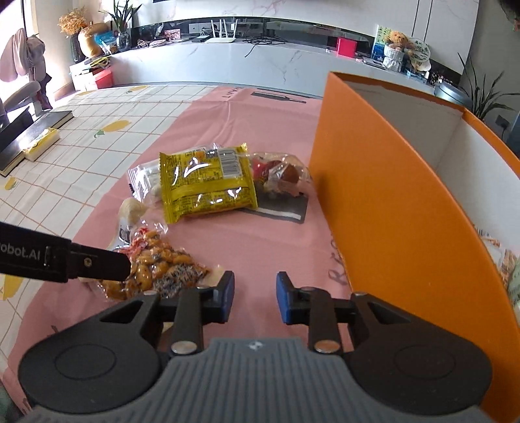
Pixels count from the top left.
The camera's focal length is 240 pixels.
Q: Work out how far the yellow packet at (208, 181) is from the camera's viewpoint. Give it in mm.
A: Estimated at 215 mm.
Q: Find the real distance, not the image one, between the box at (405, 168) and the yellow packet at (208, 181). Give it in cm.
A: Roughly 16.2 cm in a straight line.
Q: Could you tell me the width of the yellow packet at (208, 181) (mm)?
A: About 85 mm, judging by the image.
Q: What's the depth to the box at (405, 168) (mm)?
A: Around 106 mm.
